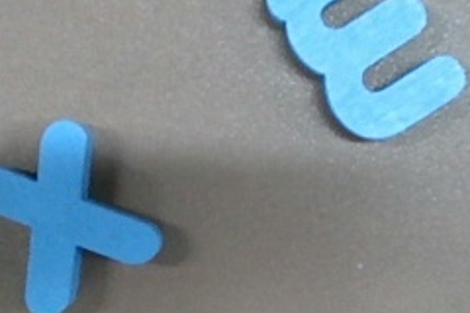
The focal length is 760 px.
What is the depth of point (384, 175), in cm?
14.6
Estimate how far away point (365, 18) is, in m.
0.138
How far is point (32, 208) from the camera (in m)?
0.142
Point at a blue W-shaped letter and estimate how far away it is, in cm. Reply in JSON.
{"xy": [347, 51], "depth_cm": 13.9}
